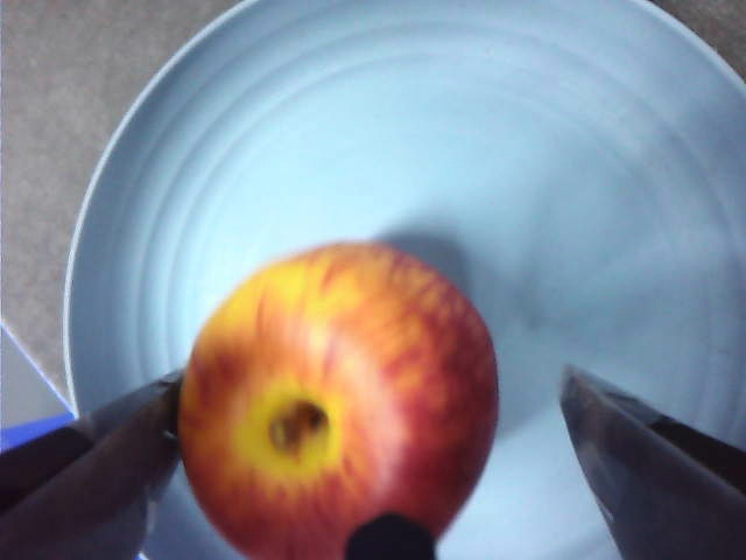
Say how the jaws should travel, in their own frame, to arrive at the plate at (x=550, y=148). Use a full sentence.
In the gripper's frame, the offset from the fingertips to the plate at (x=550, y=148) is 47 mm right, 53 mm up and 35 mm forward.
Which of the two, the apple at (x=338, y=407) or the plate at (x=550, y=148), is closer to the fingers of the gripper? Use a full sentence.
Between the plate at (x=550, y=148) and the apple at (x=338, y=407), the end-of-arm tool is nearest to the apple.
